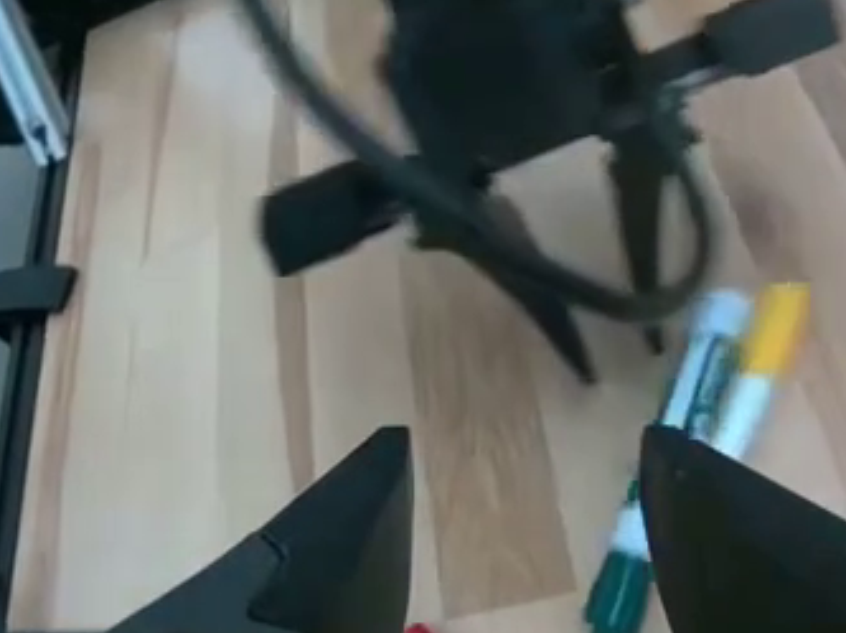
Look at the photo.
How far left or right of the fingertips is the marker near (781, 316)?
Options: right 10.1cm | left 10.1cm
right 10.1cm
Measured only along the gripper's pointing direction, how far away from the fingertips is the marker near (781, 316)?
Options: 34.1cm | 23.5cm | 16.2cm
16.2cm
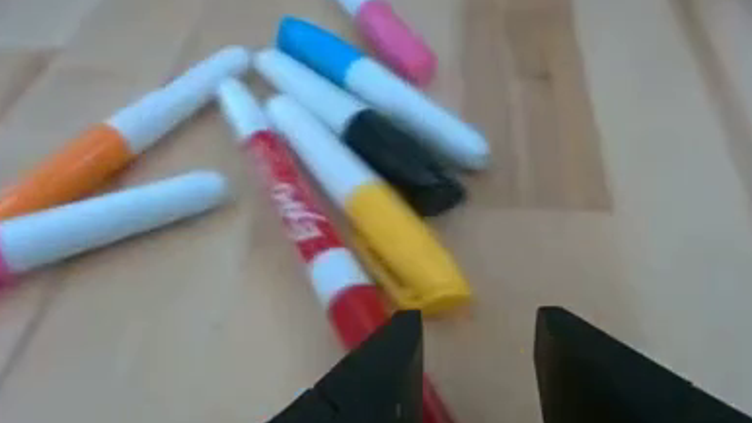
How far left or right of the fingertips is the orange cap near (96, 154)?
Options: left 9.6cm | right 9.6cm
left 9.6cm
Measured only along the gripper's pointing direction, how far away from the fingertips is the white barrel near (43, 236)?
Options: 2.0cm | 3.6cm
3.6cm
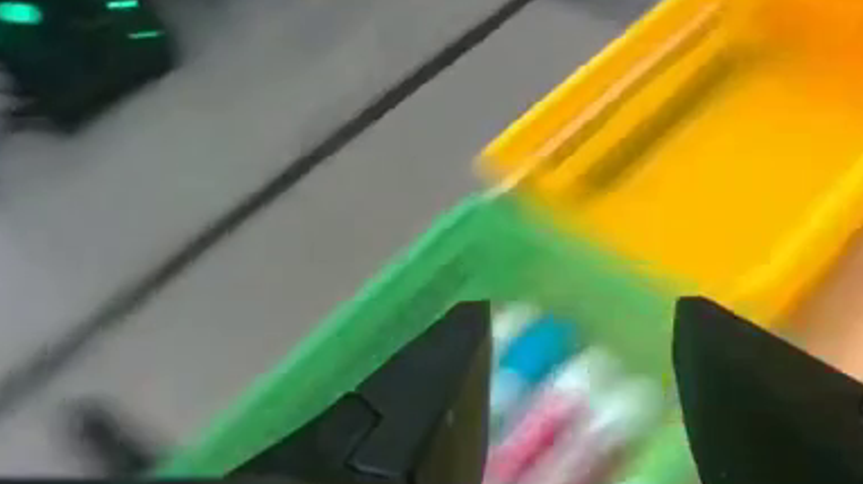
How far left or right of the fingertips is the green bin near (489, 256)?
Options: right 2.2cm | left 2.2cm
left 2.2cm
Measured only along the gripper's pointing direction, how far away from the fingertips is the green bin near (489, 256)?
Options: 23.4cm | 40.8cm | 7.8cm | 13.5cm
13.5cm
